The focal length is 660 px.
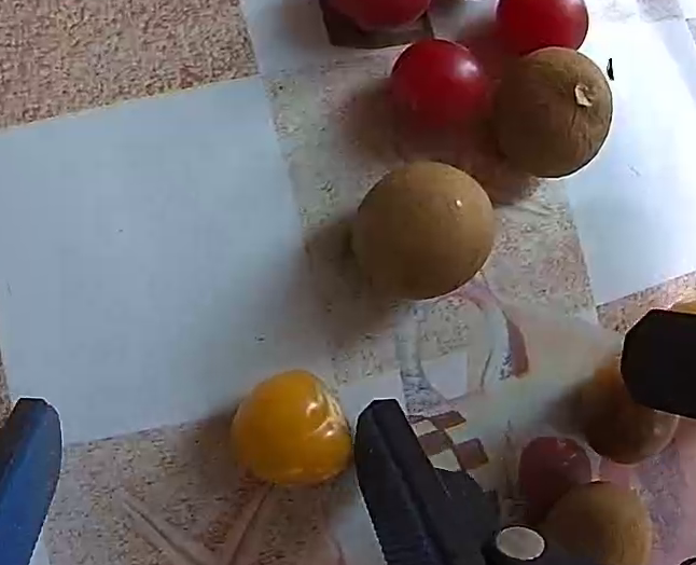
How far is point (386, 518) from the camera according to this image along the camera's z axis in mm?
105

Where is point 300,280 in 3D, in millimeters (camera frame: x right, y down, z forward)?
(-9, 0, 132)

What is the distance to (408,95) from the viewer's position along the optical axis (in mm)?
129

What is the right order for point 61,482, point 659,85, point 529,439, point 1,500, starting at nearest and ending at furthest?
point 1,500
point 61,482
point 529,439
point 659,85

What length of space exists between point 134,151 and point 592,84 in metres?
0.094

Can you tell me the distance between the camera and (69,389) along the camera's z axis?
11.9 centimetres

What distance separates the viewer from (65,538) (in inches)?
4.54

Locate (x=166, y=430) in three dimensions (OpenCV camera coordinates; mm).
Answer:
(-34, 29, 122)

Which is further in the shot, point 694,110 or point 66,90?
point 694,110

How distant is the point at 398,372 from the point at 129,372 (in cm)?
5.3

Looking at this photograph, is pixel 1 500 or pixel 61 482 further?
pixel 61 482

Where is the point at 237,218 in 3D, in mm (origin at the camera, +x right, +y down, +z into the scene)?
(-22, -13, 130)

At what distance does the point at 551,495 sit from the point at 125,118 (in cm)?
12.3

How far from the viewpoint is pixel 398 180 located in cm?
11.8

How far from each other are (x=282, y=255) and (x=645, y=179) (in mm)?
94

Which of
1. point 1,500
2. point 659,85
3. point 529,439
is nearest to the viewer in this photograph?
point 1,500

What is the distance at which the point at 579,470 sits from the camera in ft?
0.464

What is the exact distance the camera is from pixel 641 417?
13.1cm

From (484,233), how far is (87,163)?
7.8 cm

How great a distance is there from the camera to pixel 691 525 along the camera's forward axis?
0.486 feet

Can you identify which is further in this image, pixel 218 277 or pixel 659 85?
pixel 659 85

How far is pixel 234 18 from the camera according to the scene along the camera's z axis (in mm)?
135

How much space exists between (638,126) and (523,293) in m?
0.056
